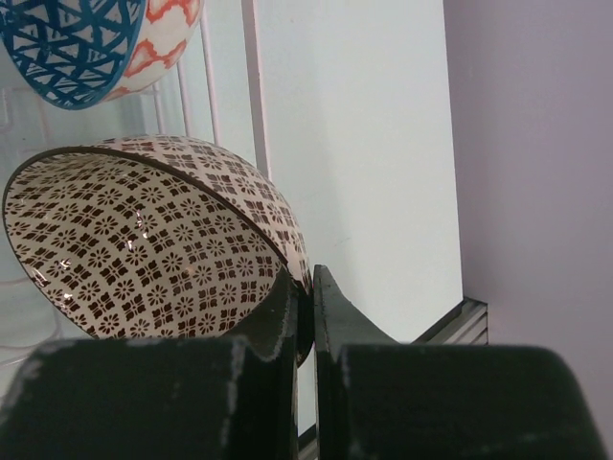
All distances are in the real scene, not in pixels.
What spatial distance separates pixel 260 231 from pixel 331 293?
0.096 feet

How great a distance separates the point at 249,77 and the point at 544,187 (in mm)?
380

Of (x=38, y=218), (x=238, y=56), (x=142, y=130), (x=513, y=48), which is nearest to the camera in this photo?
(x=38, y=218)

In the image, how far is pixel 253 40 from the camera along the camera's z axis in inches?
11.48

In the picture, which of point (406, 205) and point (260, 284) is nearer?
point (260, 284)

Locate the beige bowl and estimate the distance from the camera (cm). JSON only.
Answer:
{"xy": [144, 259], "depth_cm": 18.2}

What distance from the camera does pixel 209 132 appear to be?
27.7 cm

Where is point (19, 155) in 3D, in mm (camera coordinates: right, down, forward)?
(-160, -38, 210)

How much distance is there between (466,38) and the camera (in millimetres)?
464

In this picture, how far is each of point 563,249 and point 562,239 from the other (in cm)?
1.5

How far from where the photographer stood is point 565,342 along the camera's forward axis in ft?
1.67

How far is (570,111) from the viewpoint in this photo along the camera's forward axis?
0.41m

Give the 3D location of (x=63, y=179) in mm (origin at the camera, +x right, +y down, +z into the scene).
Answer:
(-100, -19, 155)

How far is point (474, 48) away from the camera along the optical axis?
46.1 cm

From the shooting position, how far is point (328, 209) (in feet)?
1.17

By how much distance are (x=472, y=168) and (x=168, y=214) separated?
452 millimetres

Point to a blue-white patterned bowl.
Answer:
(77, 43)

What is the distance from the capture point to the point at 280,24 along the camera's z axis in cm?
30.5

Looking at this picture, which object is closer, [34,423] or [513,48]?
[34,423]
